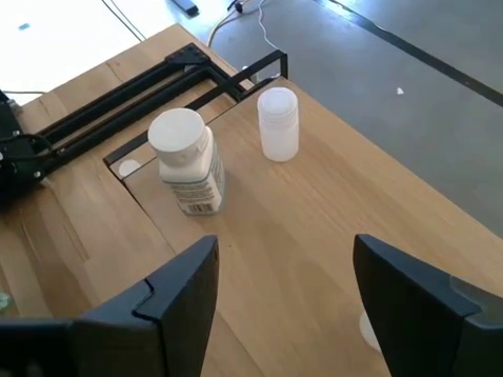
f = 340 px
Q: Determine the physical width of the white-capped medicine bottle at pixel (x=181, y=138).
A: 4.6 centimetres.
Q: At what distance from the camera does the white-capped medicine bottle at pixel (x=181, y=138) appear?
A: 22.9 centimetres.
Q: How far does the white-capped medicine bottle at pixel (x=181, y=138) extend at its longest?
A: 8.9 centimetres.
